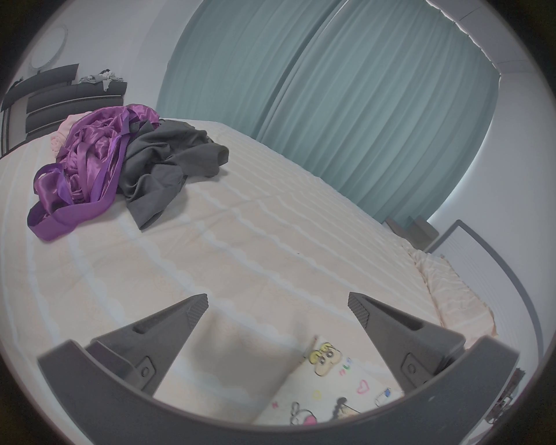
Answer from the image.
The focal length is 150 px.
Input: Say whether the spot at (155, 200) sits closer to the lens than the spot at (347, 196) does.
Output: yes
Input: Please tell me the depth of the spot at (394, 147) as seen from the camera. [meters] Just the number.
Output: 0.910
Input: distance camera the spot at (383, 152)
[meters] Just the number.
Output: 0.960
Input: Assess if the spot at (225, 290) is at a larger distance from the camera than the spot at (259, 115).
Output: no
Input: Give me the depth of the spot at (373, 204). [meters] Just the number.
Output: 1.177
